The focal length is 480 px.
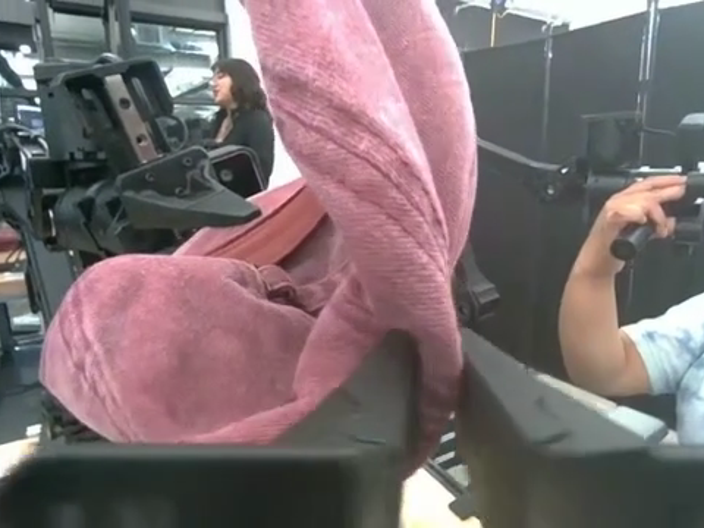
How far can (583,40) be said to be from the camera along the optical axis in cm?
195.5

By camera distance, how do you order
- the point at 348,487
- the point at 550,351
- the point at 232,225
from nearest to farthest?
the point at 348,487
the point at 232,225
the point at 550,351

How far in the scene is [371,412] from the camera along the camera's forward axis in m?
0.066

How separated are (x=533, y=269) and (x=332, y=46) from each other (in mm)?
2589

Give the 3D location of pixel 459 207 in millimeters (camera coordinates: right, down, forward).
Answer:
(26, -13, 112)

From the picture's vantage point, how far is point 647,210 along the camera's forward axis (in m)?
0.443

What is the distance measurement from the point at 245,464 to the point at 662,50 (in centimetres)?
216.7

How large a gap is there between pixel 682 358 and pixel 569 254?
1.630 meters

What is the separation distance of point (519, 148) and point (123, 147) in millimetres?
2372

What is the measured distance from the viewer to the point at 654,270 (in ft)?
6.068

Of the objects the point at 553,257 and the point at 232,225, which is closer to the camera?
the point at 232,225

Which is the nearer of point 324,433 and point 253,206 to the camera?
point 324,433

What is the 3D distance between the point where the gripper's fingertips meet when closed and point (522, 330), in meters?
2.741

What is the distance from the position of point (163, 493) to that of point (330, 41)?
0.085 metres

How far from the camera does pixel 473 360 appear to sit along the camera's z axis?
0.290ft

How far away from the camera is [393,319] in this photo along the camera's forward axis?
10.0 centimetres

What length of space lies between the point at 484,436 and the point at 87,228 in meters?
0.313

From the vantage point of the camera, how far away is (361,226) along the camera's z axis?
9.7 cm

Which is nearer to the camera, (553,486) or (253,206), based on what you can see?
(553,486)

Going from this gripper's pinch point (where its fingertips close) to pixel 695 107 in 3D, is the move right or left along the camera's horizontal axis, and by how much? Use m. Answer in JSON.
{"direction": "right", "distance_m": 1.228}

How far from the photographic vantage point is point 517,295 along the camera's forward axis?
2629 millimetres

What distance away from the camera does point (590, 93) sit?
1.965 m

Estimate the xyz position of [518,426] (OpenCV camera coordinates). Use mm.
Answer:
(23, 22, 63)

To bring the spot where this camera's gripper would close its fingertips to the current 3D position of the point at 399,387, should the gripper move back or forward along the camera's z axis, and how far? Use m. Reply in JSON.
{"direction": "back", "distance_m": 0.034}

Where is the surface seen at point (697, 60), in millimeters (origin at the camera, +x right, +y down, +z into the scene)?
(1224, -722, 1584)

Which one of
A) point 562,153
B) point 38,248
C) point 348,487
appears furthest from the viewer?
point 562,153

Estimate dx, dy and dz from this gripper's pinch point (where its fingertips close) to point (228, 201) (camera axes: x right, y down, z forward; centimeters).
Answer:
(-8.3, -5.3, 14.6)
